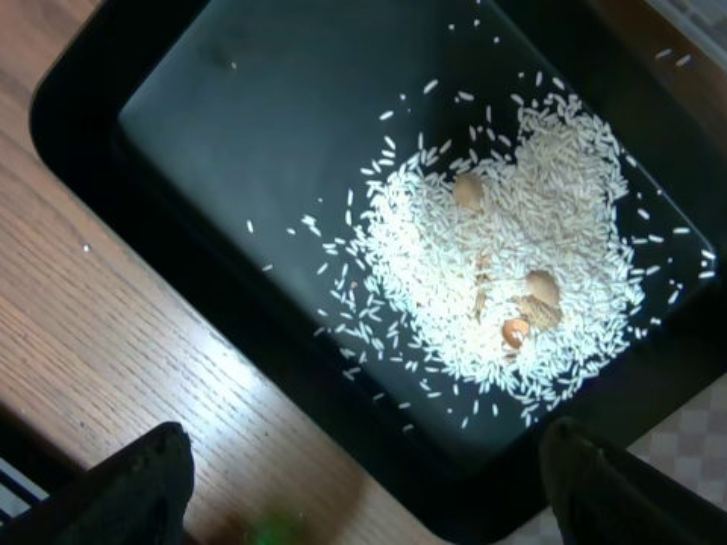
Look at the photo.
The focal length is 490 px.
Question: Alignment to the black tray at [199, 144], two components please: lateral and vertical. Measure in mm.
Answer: left: 76 and up: 26

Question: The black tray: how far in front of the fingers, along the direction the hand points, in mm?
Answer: 161

